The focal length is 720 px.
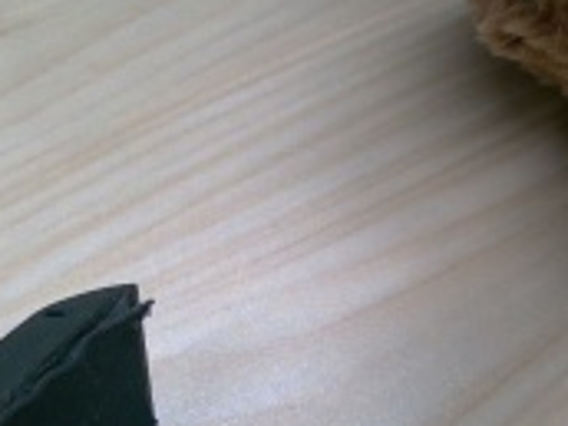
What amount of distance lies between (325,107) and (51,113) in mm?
63

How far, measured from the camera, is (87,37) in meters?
0.20

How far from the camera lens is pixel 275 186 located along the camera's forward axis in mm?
157

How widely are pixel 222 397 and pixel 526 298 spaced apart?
59 mm

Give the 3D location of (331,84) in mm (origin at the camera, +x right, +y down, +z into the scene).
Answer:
(12, -31, 178)

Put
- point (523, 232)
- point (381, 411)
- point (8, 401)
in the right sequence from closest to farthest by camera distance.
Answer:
point (8, 401)
point (381, 411)
point (523, 232)

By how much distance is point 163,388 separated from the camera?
0.417 feet

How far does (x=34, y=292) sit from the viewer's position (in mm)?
144

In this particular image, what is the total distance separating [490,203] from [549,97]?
3.9 cm

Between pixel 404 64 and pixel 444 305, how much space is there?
73mm

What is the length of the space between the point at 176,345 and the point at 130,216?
0.03 metres

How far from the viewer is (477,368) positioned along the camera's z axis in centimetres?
12.2

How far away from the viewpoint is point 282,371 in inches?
4.98

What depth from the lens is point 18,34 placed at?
0.20 metres

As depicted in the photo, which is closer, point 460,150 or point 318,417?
point 318,417

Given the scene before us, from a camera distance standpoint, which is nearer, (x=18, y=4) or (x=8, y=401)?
(x=8, y=401)

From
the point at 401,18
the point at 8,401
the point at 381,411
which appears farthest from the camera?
the point at 401,18

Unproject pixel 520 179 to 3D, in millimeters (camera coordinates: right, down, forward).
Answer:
(51, -7, 152)

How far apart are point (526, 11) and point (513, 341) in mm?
57

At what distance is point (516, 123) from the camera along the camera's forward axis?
6.42 inches

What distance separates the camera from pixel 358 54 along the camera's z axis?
18.5 centimetres

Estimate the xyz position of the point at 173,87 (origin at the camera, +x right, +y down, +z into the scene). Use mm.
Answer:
(-25, -30, 182)

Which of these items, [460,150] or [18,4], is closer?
[460,150]
